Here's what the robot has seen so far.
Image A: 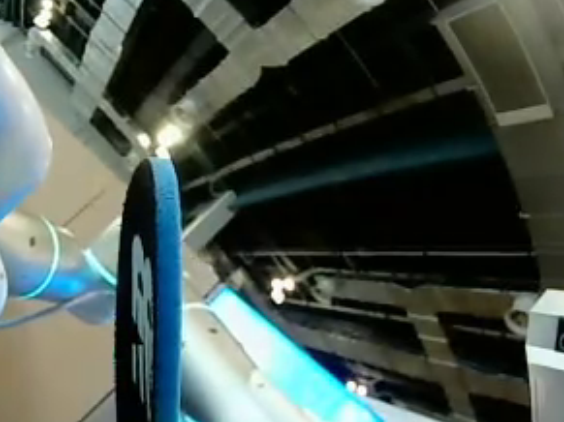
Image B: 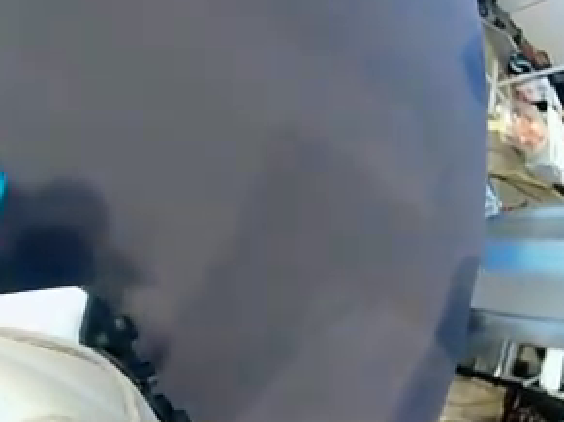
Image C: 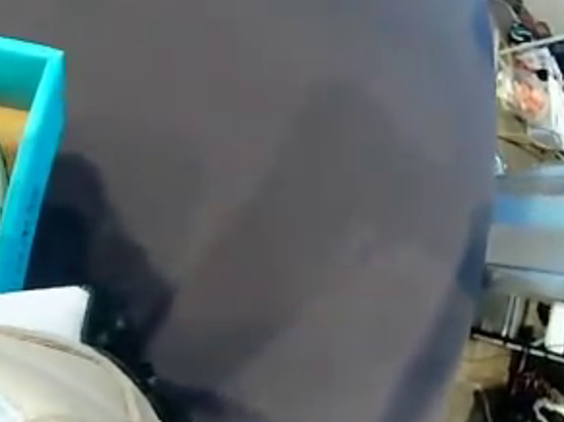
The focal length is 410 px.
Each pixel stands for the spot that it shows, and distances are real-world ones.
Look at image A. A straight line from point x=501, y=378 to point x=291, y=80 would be 5.9 m long.
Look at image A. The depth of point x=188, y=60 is 6.1 m.
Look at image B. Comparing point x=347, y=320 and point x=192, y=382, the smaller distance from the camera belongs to point x=192, y=382.
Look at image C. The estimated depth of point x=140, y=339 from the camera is 0.4 m.
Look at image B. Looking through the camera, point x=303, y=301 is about 0.4 m away.
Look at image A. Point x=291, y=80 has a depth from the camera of 5.4 m.
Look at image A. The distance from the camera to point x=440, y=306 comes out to 6.2 m.
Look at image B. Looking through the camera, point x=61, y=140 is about 0.3 m away.
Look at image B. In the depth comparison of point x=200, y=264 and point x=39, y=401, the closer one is point x=39, y=401.
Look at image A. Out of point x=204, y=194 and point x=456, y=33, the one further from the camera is point x=204, y=194.
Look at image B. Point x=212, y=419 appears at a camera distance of 0.4 m.
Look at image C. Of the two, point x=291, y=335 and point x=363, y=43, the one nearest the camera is point x=291, y=335.
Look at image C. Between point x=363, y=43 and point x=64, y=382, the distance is 0.5 m.
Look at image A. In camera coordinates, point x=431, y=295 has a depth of 6.2 m.
